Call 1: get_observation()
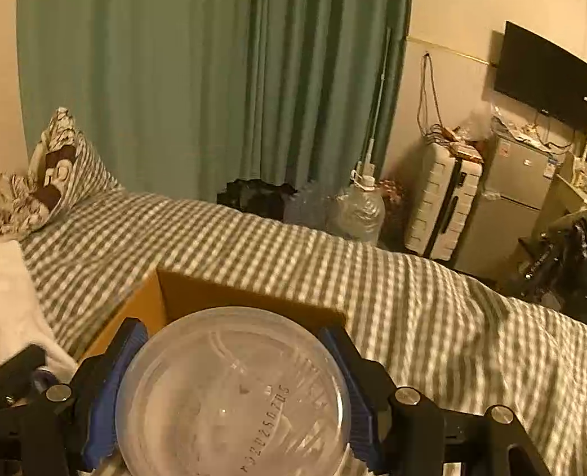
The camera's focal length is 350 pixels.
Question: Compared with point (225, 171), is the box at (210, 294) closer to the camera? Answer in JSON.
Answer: {"value": true}

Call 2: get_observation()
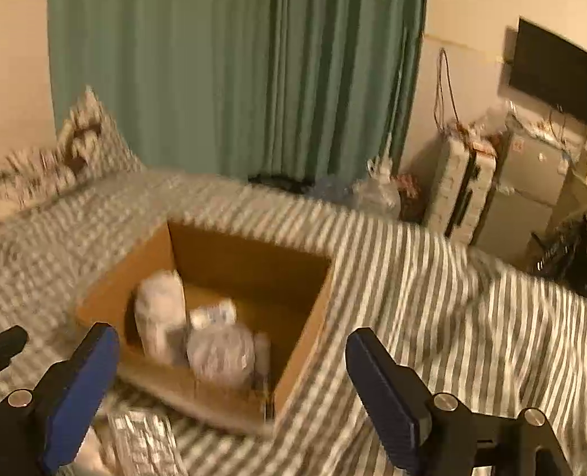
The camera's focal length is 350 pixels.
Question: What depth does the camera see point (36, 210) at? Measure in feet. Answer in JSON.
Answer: {"value_ft": 1.6}

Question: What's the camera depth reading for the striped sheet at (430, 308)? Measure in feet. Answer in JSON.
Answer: {"value_ft": 1.5}

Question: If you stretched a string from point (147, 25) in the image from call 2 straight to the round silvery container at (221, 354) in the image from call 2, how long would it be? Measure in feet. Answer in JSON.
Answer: {"value_ft": 3.8}

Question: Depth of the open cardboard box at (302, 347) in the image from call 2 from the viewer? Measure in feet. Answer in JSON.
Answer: {"value_ft": 1.0}

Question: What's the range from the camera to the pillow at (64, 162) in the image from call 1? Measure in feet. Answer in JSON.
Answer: {"value_ft": 1.6}

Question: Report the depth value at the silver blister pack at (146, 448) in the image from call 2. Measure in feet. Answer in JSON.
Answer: {"value_ft": 0.9}

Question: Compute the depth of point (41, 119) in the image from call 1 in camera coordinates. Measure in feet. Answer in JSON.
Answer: {"value_ft": 2.2}

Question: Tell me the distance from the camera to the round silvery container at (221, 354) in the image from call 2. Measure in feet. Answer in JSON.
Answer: {"value_ft": 1.0}

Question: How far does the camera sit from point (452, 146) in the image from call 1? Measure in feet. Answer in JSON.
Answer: {"value_ft": 5.3}

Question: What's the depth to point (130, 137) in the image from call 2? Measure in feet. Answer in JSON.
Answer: {"value_ft": 3.6}

